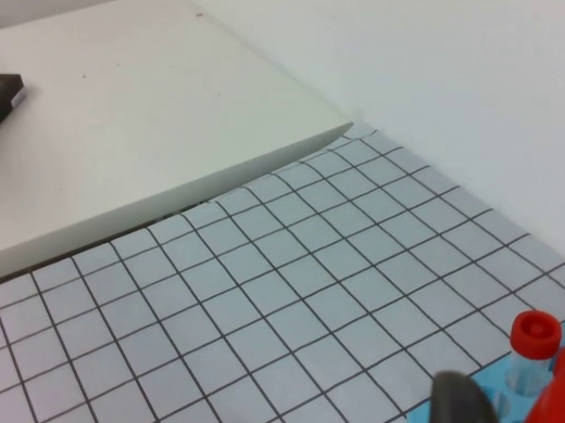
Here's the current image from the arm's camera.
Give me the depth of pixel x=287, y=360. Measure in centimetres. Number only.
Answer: 52.2
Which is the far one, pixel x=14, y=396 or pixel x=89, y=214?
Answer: pixel x=89, y=214
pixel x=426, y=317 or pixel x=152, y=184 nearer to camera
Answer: pixel x=426, y=317
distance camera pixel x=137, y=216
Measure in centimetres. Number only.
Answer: 73.8
